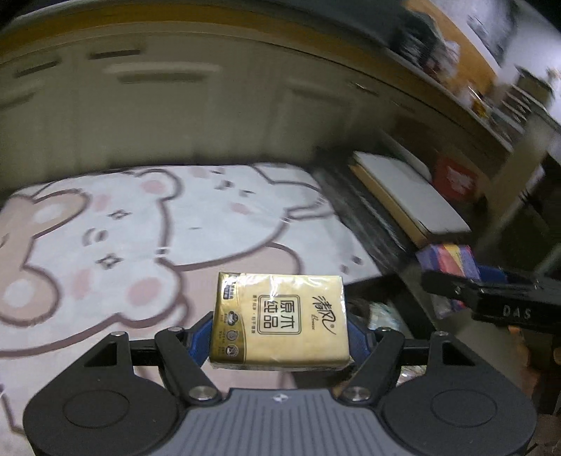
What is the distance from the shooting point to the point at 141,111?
38.7cm

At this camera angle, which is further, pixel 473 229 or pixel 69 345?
pixel 473 229

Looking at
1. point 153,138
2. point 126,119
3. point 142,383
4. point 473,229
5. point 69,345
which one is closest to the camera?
point 142,383

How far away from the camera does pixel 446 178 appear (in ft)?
1.881

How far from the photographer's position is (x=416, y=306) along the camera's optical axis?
0.342 metres

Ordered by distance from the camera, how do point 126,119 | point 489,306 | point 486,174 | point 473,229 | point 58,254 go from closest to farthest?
point 489,306 < point 58,254 < point 126,119 < point 473,229 < point 486,174

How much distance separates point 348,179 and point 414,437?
0.531 meters

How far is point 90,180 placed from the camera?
399mm

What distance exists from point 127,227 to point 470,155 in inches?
48.35

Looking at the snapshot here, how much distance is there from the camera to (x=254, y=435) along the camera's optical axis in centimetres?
4.7

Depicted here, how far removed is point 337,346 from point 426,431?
81 mm

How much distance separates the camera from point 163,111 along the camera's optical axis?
408mm

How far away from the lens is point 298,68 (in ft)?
1.420

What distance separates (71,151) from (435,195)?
0.782m

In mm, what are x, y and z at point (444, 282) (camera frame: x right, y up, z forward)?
(127, -18, 173)

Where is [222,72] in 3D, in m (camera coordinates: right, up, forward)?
(-0.108, 0.347, 0.391)

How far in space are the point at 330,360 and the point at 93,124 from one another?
54.0cm

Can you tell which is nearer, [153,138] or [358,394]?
[358,394]

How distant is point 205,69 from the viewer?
374 mm

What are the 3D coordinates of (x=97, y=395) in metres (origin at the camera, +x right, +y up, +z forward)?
(-0.049, -0.037, 0.050)

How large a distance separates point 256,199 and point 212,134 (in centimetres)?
17.3

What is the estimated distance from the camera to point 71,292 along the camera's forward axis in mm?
263

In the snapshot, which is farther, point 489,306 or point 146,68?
point 146,68
